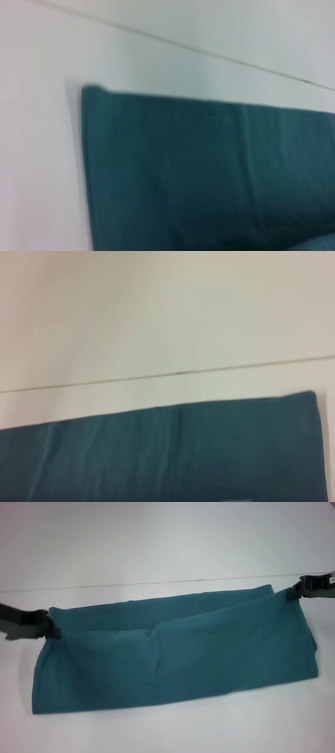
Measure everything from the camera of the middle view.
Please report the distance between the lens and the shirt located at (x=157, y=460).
36.0 cm.
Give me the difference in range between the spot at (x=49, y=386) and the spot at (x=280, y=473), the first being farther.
21.7 cm.
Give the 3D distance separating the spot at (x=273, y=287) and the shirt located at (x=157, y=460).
27.8 cm.
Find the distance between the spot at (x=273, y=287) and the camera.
43.5 cm.
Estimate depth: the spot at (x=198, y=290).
49.7 cm.
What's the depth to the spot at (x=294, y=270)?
43.6 cm.
